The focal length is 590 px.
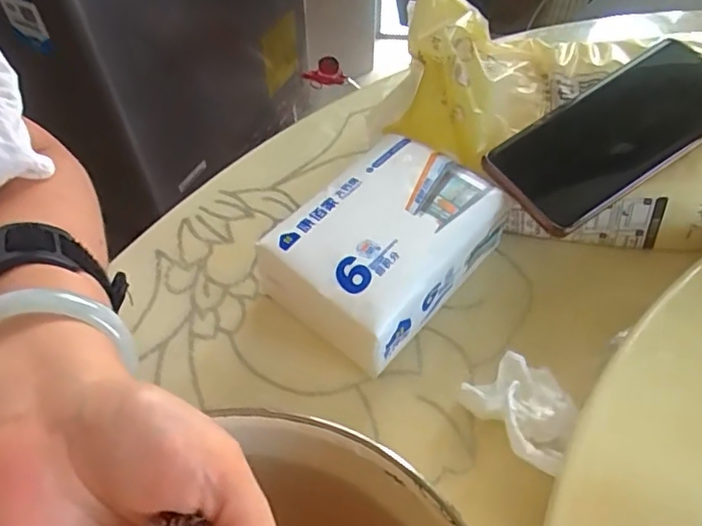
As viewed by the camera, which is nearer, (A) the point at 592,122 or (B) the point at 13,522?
(B) the point at 13,522

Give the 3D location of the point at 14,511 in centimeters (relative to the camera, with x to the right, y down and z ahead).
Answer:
(-10.8, 8.0, 19.8)

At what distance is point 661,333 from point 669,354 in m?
0.013

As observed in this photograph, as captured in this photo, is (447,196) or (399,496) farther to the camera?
(447,196)

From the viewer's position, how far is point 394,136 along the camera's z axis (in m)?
0.378

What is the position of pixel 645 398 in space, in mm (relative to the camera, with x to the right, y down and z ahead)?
(151, 69, 294)

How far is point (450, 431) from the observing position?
0.327 meters

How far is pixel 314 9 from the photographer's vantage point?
122.7cm

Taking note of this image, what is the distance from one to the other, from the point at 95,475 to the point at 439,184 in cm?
23.4

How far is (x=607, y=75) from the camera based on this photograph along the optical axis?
0.378 meters

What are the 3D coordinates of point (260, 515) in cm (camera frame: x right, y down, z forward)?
(-3.1, 8.8, 20.9)

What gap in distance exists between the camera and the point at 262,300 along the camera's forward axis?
374mm

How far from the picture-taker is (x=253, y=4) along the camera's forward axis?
1126mm

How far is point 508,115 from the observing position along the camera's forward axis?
0.380 metres

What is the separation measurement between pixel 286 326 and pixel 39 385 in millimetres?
171

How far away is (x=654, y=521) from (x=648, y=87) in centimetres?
26.1

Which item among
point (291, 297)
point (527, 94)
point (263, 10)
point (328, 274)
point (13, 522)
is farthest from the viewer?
point (263, 10)

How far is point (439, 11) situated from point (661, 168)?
0.178m

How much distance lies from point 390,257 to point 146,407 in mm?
154

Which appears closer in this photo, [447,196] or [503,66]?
[447,196]

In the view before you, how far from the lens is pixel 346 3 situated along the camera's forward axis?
116.7cm

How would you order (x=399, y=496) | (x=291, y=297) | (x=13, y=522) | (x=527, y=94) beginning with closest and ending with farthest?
(x=13, y=522), (x=399, y=496), (x=291, y=297), (x=527, y=94)

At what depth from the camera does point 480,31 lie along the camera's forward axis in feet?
1.276
